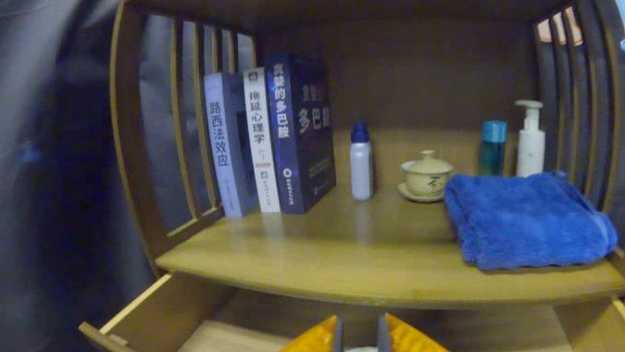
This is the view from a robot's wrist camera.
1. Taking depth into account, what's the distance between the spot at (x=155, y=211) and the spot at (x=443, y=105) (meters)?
Around 0.491 meters
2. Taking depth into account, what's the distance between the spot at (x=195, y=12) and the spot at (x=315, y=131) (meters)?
Around 0.302 meters
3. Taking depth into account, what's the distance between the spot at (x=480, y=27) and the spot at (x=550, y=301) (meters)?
Around 0.511 meters
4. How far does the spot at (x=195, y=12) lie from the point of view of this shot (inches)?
Around 14.6 inches
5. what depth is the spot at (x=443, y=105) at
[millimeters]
Around 490 millimeters
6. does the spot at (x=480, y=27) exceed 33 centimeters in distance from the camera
Yes
